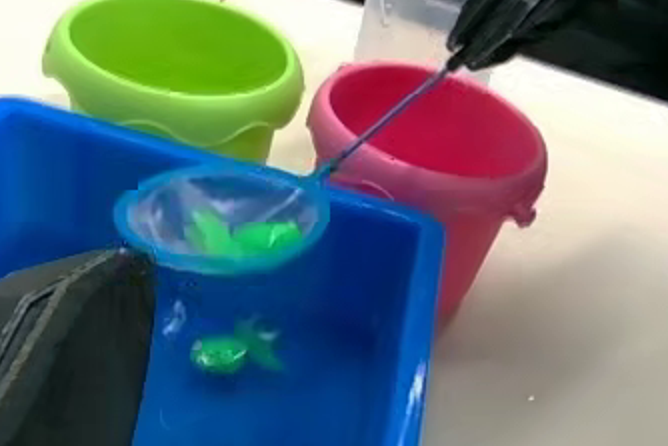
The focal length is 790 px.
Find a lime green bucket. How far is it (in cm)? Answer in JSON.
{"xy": [187, 69], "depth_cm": 40.4}
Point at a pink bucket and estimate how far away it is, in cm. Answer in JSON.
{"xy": [463, 157], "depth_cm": 38.5}
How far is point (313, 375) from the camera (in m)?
0.333
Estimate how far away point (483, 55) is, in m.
0.340
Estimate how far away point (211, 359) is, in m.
0.321
